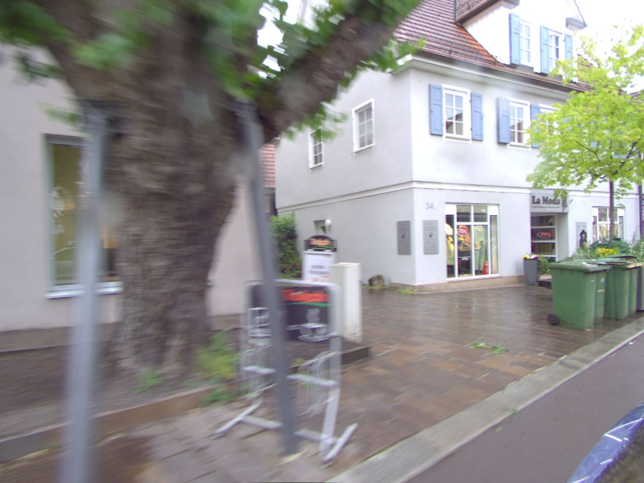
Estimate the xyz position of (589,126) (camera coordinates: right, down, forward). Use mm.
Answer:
(6283, -2625, 9863)

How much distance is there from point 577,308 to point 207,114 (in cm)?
695

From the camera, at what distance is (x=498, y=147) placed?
1251cm

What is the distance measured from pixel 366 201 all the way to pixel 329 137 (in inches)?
374

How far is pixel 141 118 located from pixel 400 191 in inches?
388

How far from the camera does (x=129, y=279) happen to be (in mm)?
3235

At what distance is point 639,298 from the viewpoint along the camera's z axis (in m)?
8.17

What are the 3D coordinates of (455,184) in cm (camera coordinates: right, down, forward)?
(380, -158, 1173)

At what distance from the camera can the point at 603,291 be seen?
7.38 metres

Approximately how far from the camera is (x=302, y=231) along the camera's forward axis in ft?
55.2

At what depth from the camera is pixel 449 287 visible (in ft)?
37.9

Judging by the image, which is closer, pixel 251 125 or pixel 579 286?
pixel 251 125

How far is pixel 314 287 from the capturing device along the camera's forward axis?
251 inches

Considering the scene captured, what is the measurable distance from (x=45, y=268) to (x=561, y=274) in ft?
27.4

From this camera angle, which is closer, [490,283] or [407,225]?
[407,225]

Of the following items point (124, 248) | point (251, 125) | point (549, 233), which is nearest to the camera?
point (251, 125)

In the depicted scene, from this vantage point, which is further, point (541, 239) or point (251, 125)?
point (541, 239)

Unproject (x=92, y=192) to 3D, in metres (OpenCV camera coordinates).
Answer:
(-1.44, -0.29, 2.41)

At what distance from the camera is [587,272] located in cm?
682

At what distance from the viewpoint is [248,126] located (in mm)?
2822

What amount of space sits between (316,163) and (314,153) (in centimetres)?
54

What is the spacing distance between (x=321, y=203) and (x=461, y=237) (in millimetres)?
5273

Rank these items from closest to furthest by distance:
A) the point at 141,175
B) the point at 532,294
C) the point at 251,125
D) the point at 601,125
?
1. the point at 141,175
2. the point at 251,125
3. the point at 601,125
4. the point at 532,294
